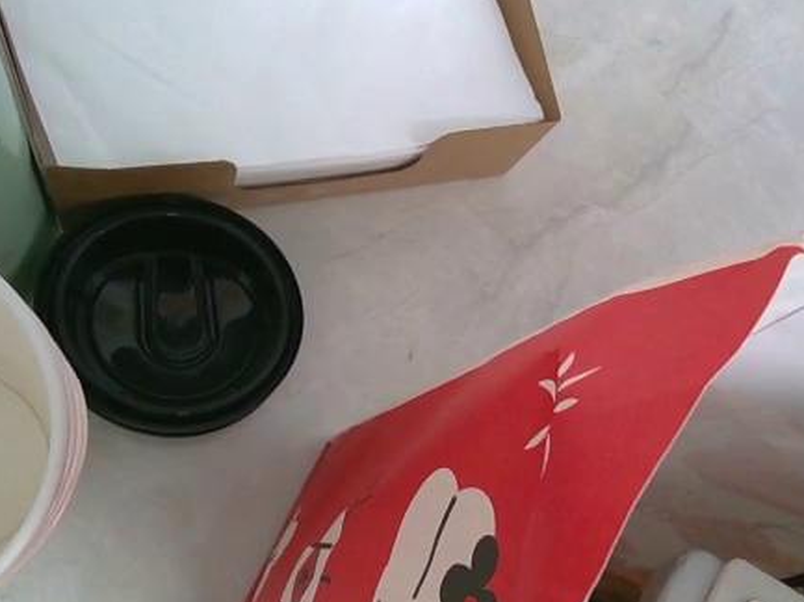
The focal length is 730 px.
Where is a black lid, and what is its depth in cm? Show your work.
Location: (166, 296)
Endpoints: (116, 202), (235, 420)
Apparent size = √((235 − 116)² + (420 − 202)²) = 248 px
True size ≈ 9.0 cm
Depth = focal length × true size / apparent size = 730 × 9.0 / 248 = 26.5 cm
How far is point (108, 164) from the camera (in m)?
0.253
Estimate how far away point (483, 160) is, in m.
0.347
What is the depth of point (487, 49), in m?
0.330
